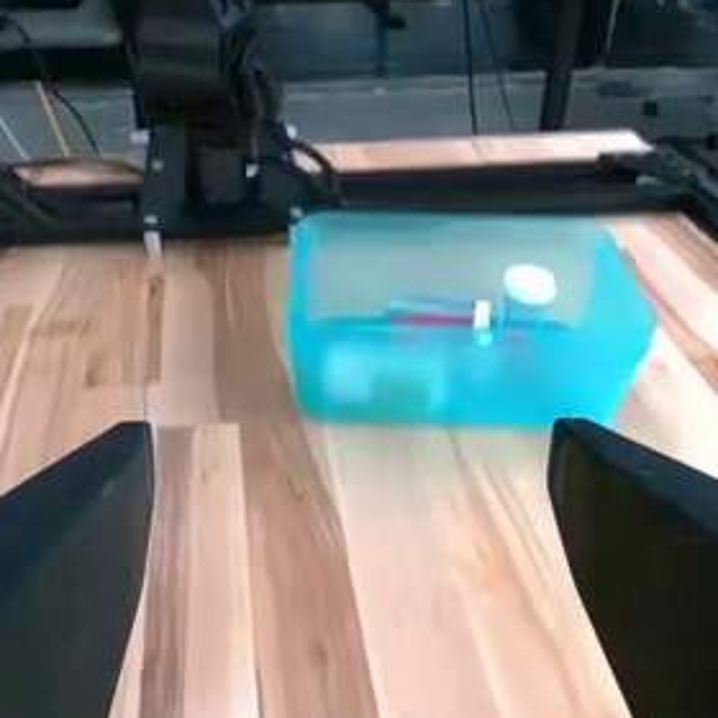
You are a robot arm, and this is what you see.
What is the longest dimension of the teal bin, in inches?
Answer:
Roughly 6.9 inches
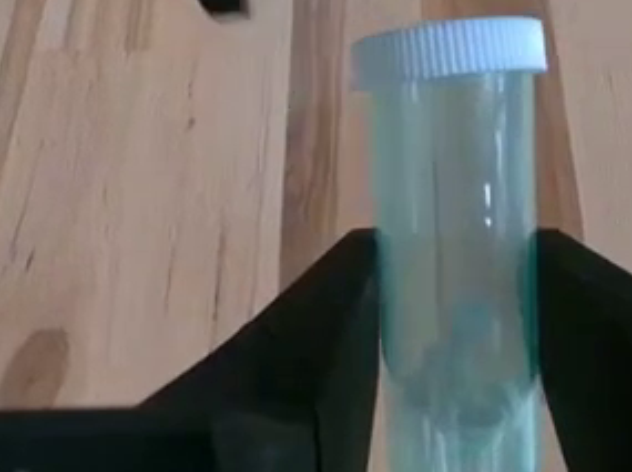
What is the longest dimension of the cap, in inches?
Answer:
Roughly 1.0 inches
